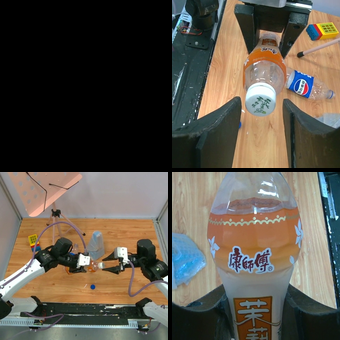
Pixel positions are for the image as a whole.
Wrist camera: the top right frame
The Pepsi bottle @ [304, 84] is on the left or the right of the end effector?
right
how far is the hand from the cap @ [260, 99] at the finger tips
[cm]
1.0 cm
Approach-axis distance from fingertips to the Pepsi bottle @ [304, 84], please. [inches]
9.0 in
